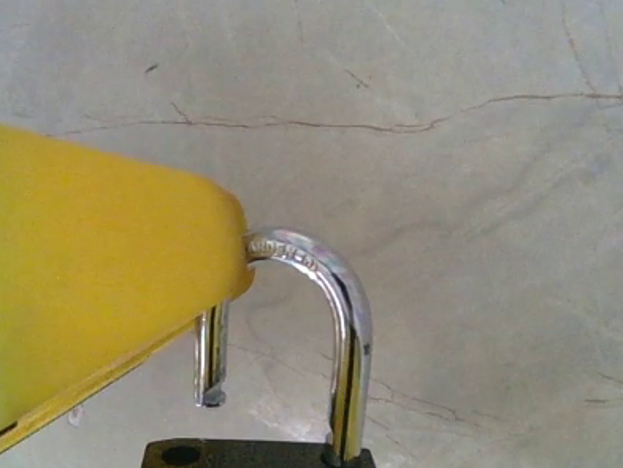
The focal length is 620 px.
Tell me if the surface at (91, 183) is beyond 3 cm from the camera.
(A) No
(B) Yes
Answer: (B) Yes
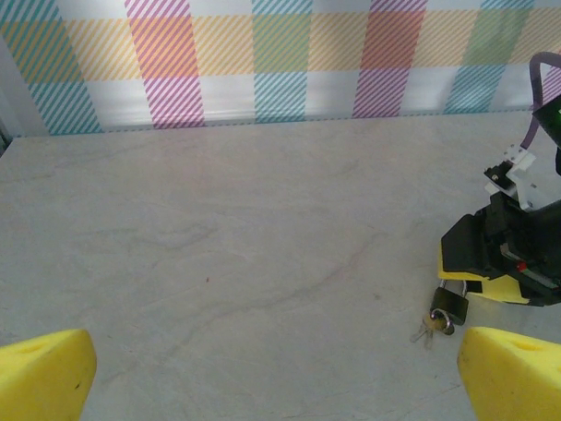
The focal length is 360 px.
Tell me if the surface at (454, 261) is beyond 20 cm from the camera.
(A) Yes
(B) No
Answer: (A) Yes
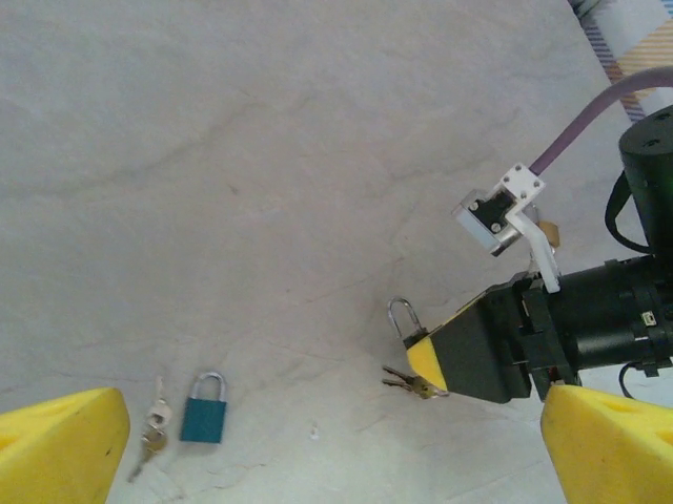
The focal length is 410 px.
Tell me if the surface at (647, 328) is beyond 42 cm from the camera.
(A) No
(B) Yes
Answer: (A) No
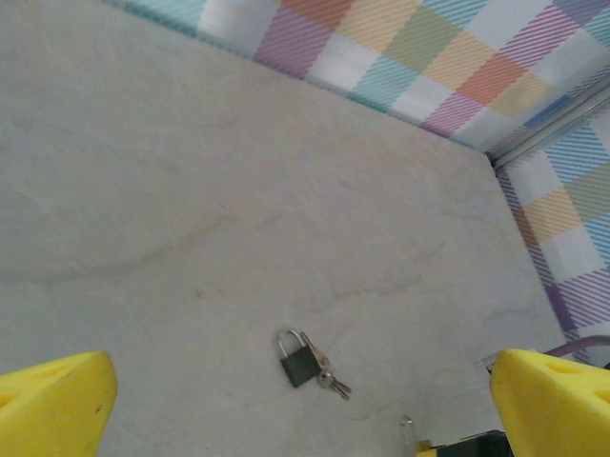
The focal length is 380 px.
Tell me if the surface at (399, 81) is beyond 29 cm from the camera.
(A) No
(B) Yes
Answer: (B) Yes
